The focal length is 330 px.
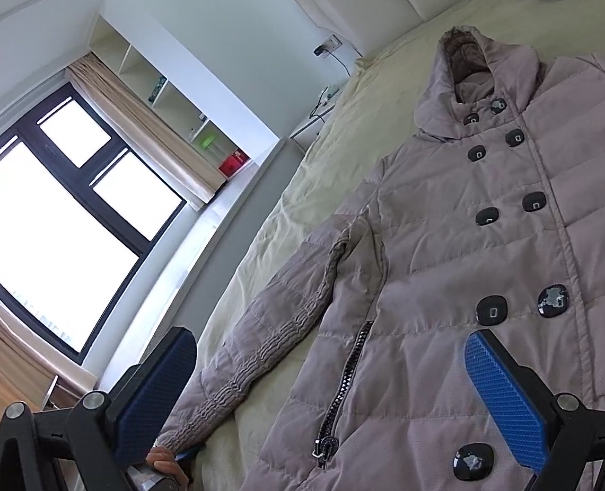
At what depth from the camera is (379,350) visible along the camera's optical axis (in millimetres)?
264

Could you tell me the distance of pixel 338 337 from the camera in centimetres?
32.1

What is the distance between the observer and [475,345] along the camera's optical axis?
0.331ft

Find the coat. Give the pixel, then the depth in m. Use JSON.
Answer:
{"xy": [525, 279], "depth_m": 0.201}

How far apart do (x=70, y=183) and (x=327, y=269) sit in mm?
2387

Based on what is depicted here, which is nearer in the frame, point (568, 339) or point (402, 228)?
point (568, 339)

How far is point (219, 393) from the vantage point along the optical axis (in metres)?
0.39

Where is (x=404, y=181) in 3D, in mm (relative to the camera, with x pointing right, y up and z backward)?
(136, 86, -416)

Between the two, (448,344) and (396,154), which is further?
(396,154)

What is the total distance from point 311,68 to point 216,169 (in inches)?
40.90

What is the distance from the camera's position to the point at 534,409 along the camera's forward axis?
60 millimetres

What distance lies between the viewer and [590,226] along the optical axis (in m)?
0.17

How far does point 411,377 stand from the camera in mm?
223

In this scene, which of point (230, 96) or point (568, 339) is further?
point (230, 96)

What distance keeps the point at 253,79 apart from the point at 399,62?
4.084ft

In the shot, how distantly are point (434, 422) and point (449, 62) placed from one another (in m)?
0.61

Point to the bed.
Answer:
[340, 121]

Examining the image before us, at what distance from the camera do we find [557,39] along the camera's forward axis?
29.8 cm

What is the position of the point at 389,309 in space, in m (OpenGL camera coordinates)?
(0.080, -0.060, -0.292)
